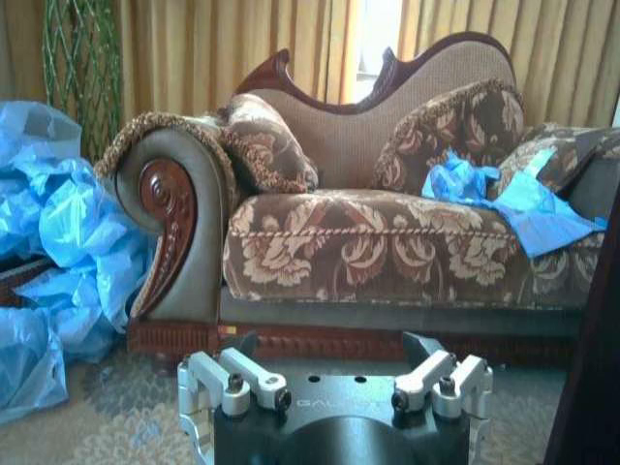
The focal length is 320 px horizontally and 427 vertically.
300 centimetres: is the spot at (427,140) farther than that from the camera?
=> No.
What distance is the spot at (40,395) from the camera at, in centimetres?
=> 85.6 centimetres.
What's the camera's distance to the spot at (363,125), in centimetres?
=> 171.0 centimetres.
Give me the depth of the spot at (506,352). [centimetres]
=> 110.7 centimetres.
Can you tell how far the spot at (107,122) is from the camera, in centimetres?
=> 179.7 centimetres.
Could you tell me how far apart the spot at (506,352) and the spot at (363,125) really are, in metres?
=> 1.051 metres.
